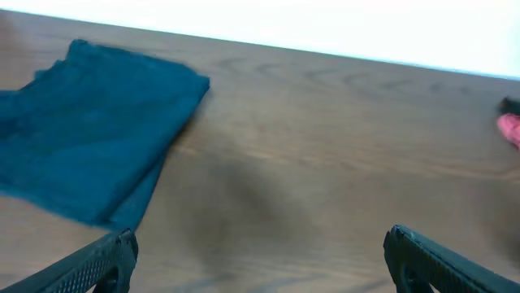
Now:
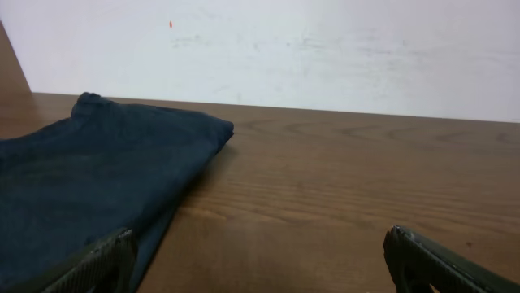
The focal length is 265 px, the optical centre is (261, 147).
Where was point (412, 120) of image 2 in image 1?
[373, 62]
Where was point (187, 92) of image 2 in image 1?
[166, 21]
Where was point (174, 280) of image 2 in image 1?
[171, 199]
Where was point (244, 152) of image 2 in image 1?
[220, 95]
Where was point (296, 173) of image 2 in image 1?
[260, 117]
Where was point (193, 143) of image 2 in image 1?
[178, 100]
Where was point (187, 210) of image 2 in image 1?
[176, 148]
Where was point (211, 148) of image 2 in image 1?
[192, 104]
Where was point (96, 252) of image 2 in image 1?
on the gripper
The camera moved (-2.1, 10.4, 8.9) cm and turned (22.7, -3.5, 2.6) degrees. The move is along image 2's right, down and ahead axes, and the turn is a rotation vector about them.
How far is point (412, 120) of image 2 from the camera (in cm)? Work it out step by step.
In image 1: (373, 62)
Lens distortion: small
With the camera's turn undone = (373, 62) rotated by (-22.7, 3.5, -2.6) degrees = (385, 164)
Shift in y = 164 − 120 = 44 px
Pixels from centre = 164 − 147 = 17 px
Depth = (focal length × move down − pixels from centre × move ahead) ÷ shift = (265 × 10.4 − 17 × 8.9) ÷ 44 = (2756 − 151.3) ÷ 44 = 2604.7 ÷ 44 = 59.2 cm
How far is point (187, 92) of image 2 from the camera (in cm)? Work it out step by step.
In image 1: (166, 21)
Lens distortion: small
With the camera's turn undone = (166, 21) rotated by (-22.7, 3.5, -2.6) degrees = (189, 139)
Shift in y = 139 − 92 = 47 px
Pixels from centre = 139 − 147 = -8 px
Depth = (focal length × move down − pixels from centre × move ahead) ÷ shift = (265 × 10.4 − (-8) × 8.9) ÷ 47 = (2756 − (-71.2)) ÷ 47 = 2827.2 ÷ 47 = 60.2 cm
